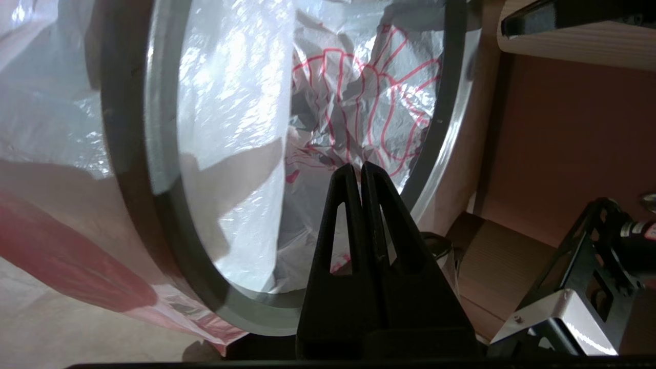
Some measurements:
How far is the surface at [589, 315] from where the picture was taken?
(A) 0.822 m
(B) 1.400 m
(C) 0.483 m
(C) 0.483 m
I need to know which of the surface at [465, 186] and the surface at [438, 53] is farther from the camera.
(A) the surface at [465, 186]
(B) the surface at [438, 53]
(A) the surface at [465, 186]
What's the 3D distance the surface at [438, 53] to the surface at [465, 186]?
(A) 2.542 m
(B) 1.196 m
(B) 1.196 m
